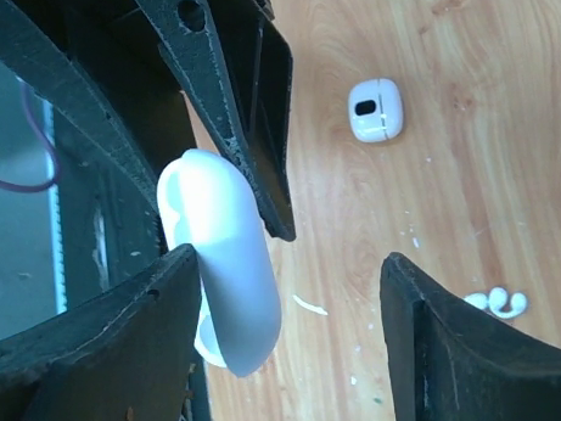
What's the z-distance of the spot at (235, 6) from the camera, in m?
roughly 0.178 meters
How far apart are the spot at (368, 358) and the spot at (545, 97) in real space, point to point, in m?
roughly 0.257 meters
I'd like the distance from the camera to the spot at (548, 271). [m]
roughly 0.390 meters
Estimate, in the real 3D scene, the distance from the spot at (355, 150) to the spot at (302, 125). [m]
roughly 0.057 meters
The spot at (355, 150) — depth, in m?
roughly 0.460 meters
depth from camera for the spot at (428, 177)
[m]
roughly 0.432 meters
